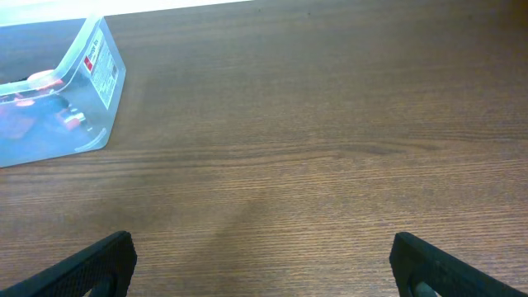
[INFO] the small printed label at (97, 58) L/R of the fingertips: Left
[INFO] Tool tip up/down in camera frame to the small printed label at (97, 58): Up
[INFO] fingertip advance needed to reach the small printed label at (97, 58): 23.4 cm
